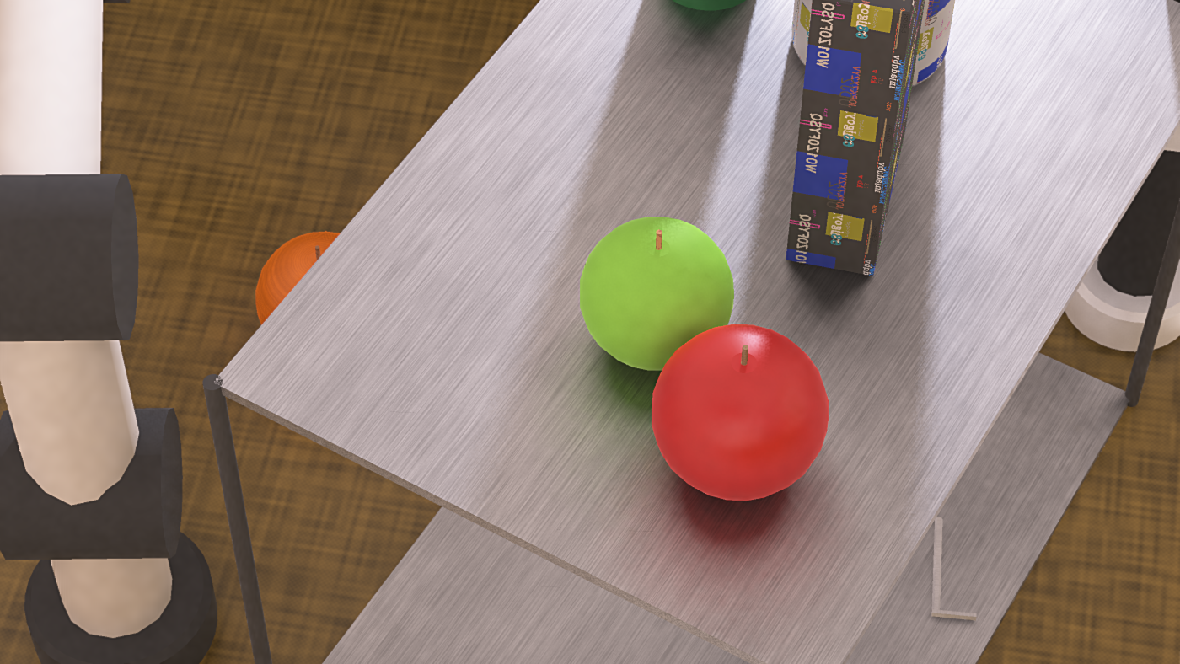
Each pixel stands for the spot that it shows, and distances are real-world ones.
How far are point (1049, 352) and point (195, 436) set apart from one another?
492mm

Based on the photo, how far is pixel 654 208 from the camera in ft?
3.854

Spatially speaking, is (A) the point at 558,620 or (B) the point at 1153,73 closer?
(B) the point at 1153,73

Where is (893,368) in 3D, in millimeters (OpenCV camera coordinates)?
(131, 16, 1120)

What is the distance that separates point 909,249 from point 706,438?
17.8 cm

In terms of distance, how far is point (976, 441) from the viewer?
1.096 meters

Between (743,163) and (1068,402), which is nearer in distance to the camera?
(743,163)

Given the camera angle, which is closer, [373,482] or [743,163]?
[743,163]

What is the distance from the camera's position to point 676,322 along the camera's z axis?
1076mm

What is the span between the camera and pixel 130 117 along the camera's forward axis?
161.6 centimetres

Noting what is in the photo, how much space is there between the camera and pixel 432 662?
137.1 cm

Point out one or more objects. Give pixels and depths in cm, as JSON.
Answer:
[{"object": "hex key", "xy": [937, 579], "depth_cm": 140.0}]

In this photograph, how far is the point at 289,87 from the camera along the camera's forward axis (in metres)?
1.633

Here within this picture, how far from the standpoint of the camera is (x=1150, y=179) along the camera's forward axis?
4.635 feet

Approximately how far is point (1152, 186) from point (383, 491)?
0.454m

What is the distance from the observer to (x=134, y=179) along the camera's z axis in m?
1.585

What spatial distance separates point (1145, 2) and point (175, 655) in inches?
23.18

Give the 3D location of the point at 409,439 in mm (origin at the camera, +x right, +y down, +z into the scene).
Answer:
(-76, 45, 1095)
